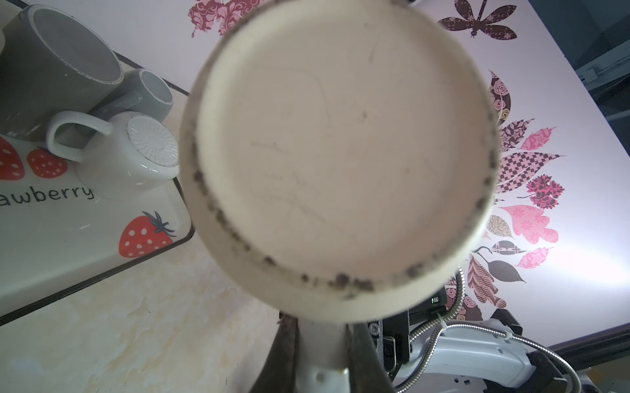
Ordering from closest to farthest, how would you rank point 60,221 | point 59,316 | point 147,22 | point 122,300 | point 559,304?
point 59,316 < point 60,221 < point 122,300 < point 147,22 < point 559,304

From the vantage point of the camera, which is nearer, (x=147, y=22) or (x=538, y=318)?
(x=147, y=22)

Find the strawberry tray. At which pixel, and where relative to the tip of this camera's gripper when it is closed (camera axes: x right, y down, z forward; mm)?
[68,272], offset (-261, 32, 135)

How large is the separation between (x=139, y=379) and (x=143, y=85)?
0.337 meters

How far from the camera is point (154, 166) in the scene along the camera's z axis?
278mm

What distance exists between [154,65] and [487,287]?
1021 mm

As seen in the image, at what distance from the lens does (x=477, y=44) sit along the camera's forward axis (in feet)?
2.121

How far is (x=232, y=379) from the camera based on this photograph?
1.147 ft

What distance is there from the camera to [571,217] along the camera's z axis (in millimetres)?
584

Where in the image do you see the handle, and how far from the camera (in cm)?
[320,371], 7.3 cm

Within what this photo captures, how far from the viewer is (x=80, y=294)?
0.762 ft

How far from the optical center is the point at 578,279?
1.899 feet

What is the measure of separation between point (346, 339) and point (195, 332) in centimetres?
35.3

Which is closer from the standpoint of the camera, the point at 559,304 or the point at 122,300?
the point at 122,300

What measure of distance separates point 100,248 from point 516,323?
0.557 metres

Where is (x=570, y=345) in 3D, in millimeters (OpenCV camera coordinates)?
(658, 389, 577)

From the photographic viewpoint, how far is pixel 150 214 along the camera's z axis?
13.36 inches

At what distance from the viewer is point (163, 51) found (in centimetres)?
50.4

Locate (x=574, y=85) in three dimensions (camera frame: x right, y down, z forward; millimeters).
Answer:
(685, -255, 588)
